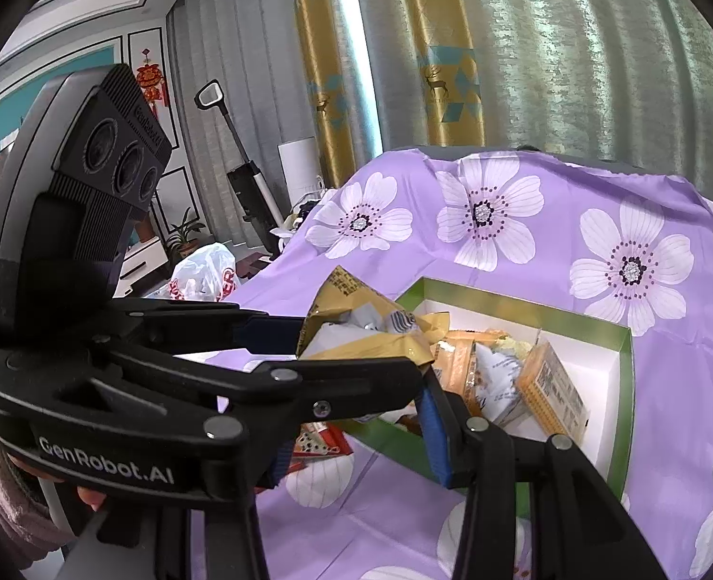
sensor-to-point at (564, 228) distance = 15.3 inches.
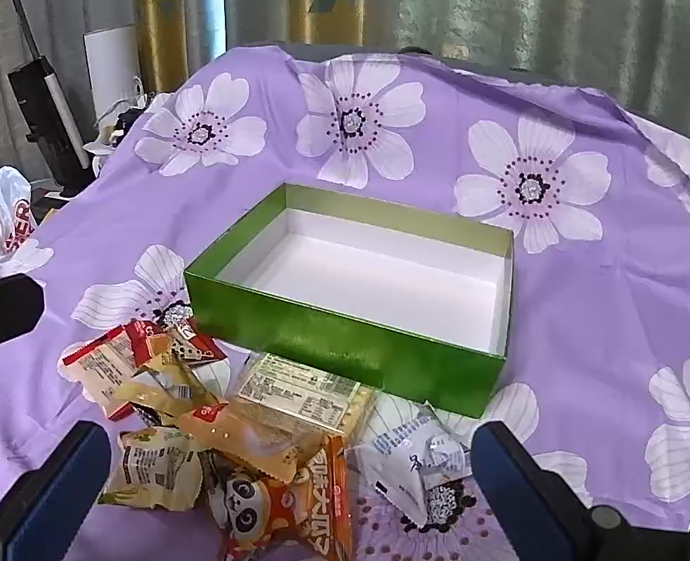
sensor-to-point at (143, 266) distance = 17.8 inches.
